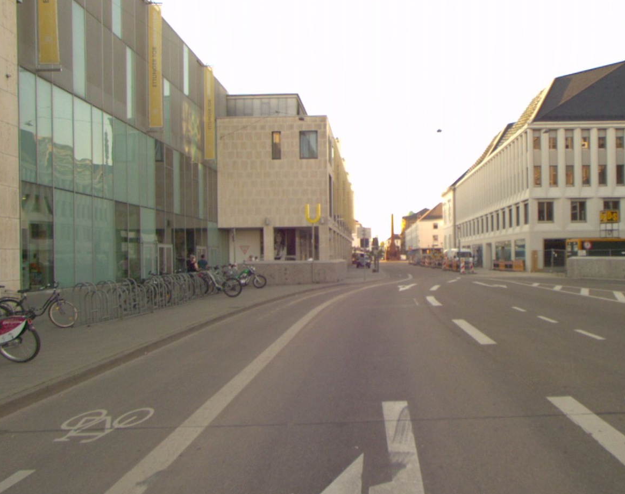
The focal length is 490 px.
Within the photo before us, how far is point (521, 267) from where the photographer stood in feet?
140

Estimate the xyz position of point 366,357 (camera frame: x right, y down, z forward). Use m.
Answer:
(0.89, 1.74, 7.66)

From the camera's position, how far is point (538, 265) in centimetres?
4125

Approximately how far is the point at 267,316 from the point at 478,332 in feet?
20.8

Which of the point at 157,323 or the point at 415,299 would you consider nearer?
the point at 157,323

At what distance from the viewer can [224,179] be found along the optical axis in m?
45.0

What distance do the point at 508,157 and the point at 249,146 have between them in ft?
86.2

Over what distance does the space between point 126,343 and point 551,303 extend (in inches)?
433

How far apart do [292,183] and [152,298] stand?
30.9 metres

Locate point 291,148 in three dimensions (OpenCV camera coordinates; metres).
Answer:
(-1.61, -8.74, 44.23)

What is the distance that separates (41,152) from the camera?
21.9 metres

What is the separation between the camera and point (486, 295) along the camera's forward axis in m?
16.7

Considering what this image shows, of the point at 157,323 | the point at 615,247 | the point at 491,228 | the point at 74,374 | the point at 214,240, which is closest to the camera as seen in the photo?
the point at 74,374

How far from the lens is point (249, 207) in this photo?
4468 cm

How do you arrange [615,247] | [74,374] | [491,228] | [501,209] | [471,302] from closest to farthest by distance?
[74,374] < [471,302] < [615,247] < [501,209] < [491,228]

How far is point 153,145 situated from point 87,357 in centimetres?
2602

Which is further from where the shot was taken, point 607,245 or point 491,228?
point 491,228

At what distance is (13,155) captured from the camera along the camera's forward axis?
15.4 meters

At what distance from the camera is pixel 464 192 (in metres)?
73.7

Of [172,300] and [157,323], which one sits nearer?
[157,323]

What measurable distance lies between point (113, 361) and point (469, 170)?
236ft

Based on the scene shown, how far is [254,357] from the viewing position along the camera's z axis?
826 cm

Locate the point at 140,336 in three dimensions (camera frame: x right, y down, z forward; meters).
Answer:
(-3.45, 1.84, 10.48)
